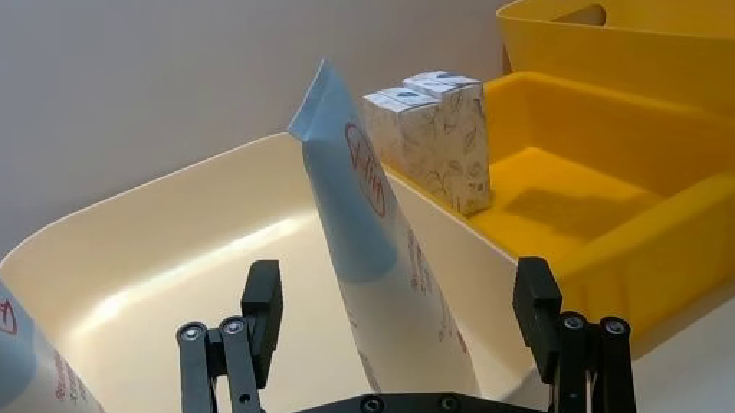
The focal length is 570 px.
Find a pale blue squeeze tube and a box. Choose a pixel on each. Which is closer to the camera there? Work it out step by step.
Pale blue squeeze tube: pixel (412, 346), depth ≈ 21.7 cm
Box: pixel (462, 151), depth ≈ 40.2 cm
Depths: 21.7 < 40.2
Closer: pale blue squeeze tube
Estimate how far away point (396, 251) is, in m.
0.206
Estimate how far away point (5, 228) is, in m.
0.419
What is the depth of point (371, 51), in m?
0.490
